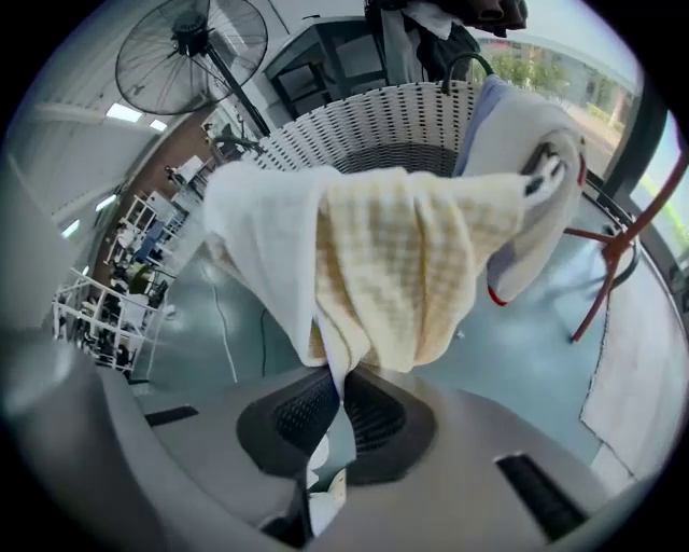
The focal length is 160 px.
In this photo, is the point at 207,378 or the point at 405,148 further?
the point at 207,378

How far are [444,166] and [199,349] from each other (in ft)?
3.974

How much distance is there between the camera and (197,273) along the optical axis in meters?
0.995

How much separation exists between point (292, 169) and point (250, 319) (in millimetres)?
566

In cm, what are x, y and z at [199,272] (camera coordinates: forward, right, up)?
(98.8, -108.2, 7.6)

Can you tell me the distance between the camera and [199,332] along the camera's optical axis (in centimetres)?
70.3

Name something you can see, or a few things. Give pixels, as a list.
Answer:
- white wicker basket (356, 127)
- cream checked cloth (404, 268)

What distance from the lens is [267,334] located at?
1.787 feet

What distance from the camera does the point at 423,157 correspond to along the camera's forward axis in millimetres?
300

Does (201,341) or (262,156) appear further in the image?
(201,341)

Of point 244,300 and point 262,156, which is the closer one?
point 262,156

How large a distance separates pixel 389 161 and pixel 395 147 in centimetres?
4.0

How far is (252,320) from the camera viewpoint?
0.597 metres

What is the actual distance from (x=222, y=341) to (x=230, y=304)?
0.581 ft

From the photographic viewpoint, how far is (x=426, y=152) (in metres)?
0.285

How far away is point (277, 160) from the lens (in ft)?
0.831

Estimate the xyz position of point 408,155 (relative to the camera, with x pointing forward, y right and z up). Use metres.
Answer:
(0.318, 0.155, 0.303)

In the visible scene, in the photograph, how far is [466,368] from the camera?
1.252 ft
